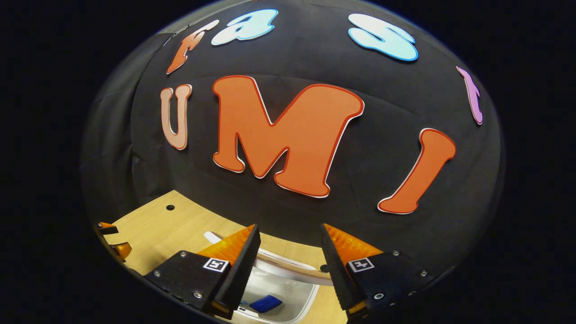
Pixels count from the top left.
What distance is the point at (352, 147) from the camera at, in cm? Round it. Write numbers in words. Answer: Twenty-seven centimetres
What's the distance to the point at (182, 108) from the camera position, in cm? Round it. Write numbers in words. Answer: Thirty-four centimetres
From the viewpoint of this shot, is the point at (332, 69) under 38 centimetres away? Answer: Yes
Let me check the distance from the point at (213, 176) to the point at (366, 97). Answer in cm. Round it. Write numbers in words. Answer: Fifty-one centimetres
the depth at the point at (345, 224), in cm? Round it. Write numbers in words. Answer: Thirty-nine centimetres
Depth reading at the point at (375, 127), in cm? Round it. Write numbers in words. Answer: Twenty-four centimetres
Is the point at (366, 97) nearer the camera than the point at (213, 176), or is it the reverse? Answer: The point at (366, 97)
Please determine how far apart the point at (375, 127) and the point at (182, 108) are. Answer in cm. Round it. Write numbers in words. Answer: Fifty-four centimetres
